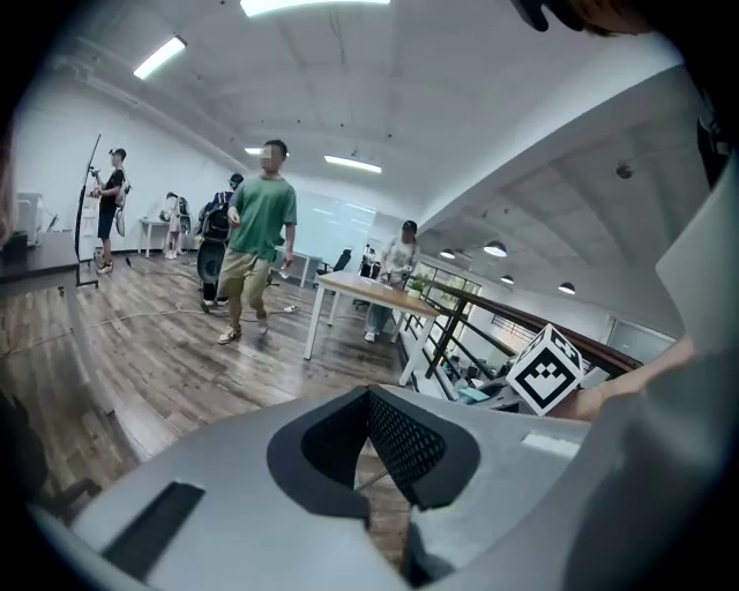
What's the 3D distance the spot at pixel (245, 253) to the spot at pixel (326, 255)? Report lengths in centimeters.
About 356 cm, straight-line.

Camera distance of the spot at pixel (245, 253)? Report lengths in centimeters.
Roughly 115 cm from the viewpoint.

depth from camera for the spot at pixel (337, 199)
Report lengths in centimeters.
Maybe 442 cm.

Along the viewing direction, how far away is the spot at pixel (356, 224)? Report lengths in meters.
Close to 4.52 m.

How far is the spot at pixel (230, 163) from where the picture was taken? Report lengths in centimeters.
Somewhere near 351 cm.

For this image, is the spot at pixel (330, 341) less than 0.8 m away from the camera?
no

